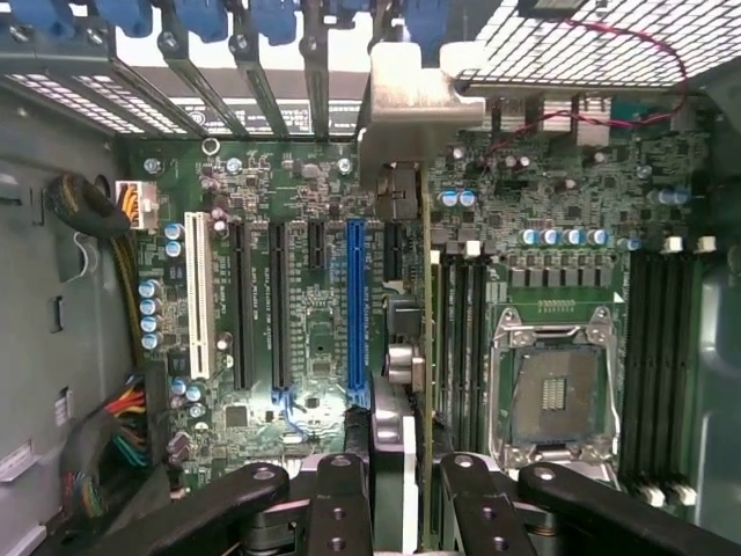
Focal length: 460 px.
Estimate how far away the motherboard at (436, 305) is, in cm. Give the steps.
True span ≈ 27.3 cm
Opposite edges: (141, 315), (629, 299)
Span in the image = √((629 - 141)² + (315 - 299)²) = 488 px
Distance from the camera = focal length · true span / span in the image = 460 · 27.3 / 488 = 25.7 cm
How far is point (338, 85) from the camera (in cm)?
15.9
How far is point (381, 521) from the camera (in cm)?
11.7
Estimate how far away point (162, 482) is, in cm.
22.4
